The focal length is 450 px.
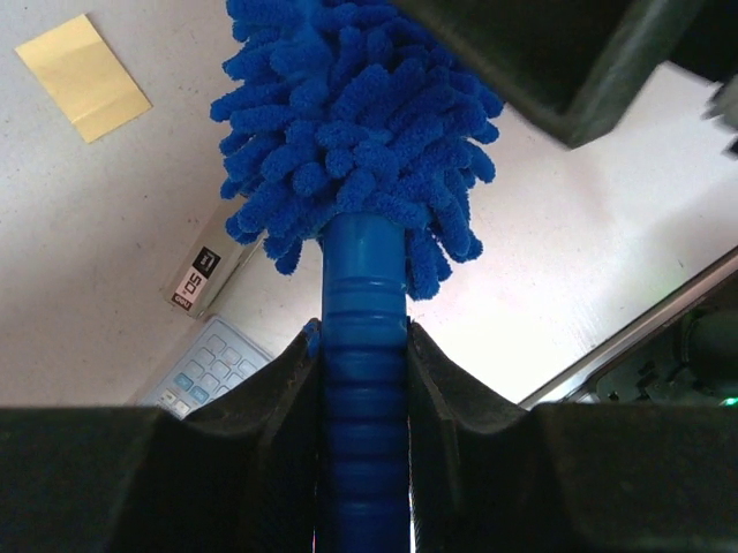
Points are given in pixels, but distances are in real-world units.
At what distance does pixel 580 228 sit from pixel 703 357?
0.415 ft

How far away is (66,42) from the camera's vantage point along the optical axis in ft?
1.02

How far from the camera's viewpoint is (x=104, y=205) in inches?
12.19

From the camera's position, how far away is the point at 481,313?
1.096 feet

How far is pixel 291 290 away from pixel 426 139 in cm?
21.2

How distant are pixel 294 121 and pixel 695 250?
0.37 m

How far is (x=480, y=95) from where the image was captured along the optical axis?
13.3 cm

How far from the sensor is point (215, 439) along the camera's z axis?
0.143ft

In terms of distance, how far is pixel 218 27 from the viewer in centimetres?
33.2

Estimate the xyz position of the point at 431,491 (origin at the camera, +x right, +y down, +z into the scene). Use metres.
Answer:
(0.011, 0.039, 0.081)

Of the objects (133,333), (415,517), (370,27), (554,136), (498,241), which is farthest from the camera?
(498,241)

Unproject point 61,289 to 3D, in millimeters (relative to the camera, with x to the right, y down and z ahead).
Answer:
(-206, 9, 301)

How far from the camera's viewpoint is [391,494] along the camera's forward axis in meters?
0.11

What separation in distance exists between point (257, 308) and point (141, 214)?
10.3 cm

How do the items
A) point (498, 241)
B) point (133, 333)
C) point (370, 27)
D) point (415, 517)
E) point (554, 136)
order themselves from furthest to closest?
point (498, 241) → point (133, 333) → point (370, 27) → point (415, 517) → point (554, 136)

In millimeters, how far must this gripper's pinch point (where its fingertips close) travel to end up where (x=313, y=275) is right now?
178

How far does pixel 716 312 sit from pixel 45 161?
0.49 metres

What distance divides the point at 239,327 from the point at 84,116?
0.596ft

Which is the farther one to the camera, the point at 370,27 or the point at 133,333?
the point at 133,333

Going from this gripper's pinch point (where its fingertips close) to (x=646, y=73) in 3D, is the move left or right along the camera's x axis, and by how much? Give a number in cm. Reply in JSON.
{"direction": "right", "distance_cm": 4.5}

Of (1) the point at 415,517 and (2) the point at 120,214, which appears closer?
(1) the point at 415,517

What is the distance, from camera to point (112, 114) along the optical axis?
31.4cm

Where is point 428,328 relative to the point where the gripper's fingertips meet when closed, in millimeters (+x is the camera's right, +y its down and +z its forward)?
(44, 20, 179)

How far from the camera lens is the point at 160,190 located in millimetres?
315

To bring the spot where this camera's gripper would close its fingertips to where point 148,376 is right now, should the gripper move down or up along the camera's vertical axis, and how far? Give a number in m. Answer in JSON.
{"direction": "down", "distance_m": 0.049}

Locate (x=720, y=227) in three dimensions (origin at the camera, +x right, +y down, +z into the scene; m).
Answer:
(0.285, -0.039, 0.364)

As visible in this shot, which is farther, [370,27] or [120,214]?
[120,214]
